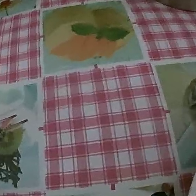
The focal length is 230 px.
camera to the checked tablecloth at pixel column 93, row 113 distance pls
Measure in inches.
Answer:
About 8.7 inches
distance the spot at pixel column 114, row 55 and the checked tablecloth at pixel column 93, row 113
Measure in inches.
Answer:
About 2.9 inches
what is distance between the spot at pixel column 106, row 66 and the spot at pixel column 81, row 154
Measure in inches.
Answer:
About 4.0 inches
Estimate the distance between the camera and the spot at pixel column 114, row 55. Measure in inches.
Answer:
About 9.9 inches
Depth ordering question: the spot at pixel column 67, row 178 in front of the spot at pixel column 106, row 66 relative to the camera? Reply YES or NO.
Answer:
YES
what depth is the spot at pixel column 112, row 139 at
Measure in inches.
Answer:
About 8.1 inches
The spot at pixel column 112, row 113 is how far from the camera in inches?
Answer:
About 8.6 inches
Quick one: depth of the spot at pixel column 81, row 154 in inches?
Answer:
About 7.9 inches
